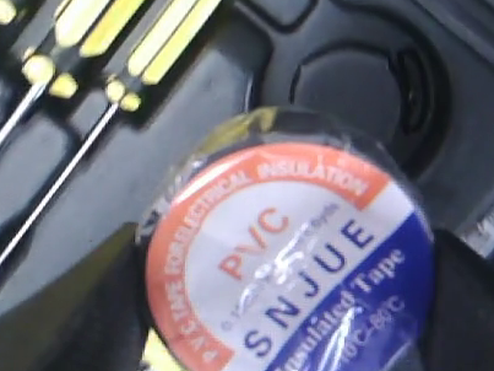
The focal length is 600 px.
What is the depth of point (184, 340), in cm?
10.9
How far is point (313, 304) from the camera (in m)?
0.11
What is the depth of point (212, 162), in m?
0.10
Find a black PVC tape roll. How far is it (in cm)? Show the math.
Position in the image: (287, 273)
Opposite edges: (153, 203), (424, 318)
Apparent size = √((424 − 153)² + (318 − 203)²) = 294 px
Physical size ≈ 5.2 cm
Distance from the camera = focal length × physical size ÷ apparent size = 600 × 5.2 ÷ 294 = 10.6 cm
